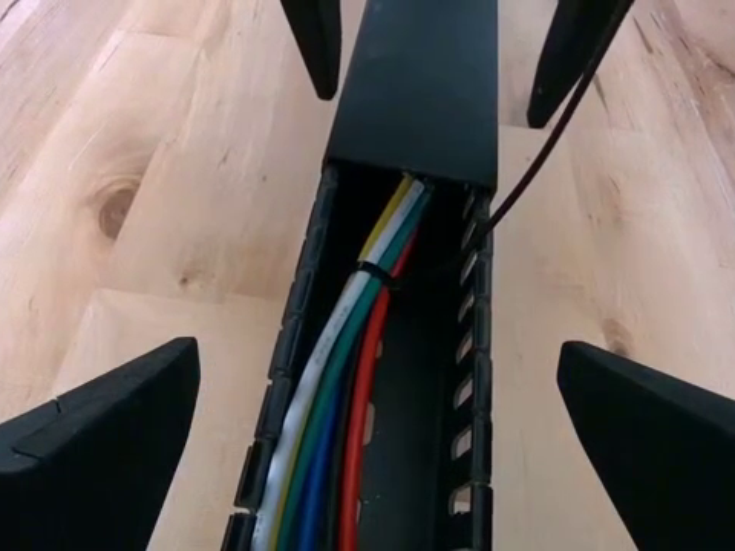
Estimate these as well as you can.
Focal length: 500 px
* **point column 535, row 369 camera distance:** 169 millimeters
* **measured depth of point column 348, row 499:** 128 millimeters
* **point column 645, row 228 depth estimate:** 211 millimeters
